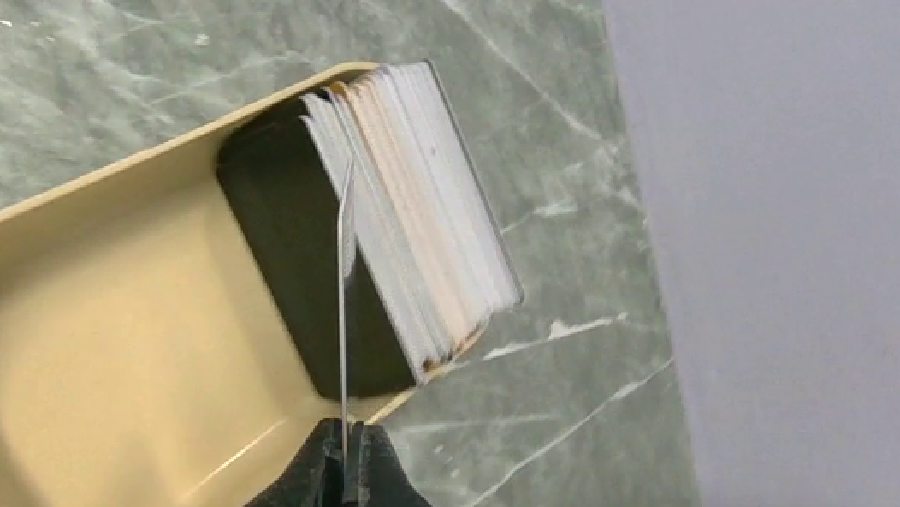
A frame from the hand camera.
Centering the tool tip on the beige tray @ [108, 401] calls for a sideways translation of 76 millimeters to the left.
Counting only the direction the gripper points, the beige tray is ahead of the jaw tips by 48 millimeters.
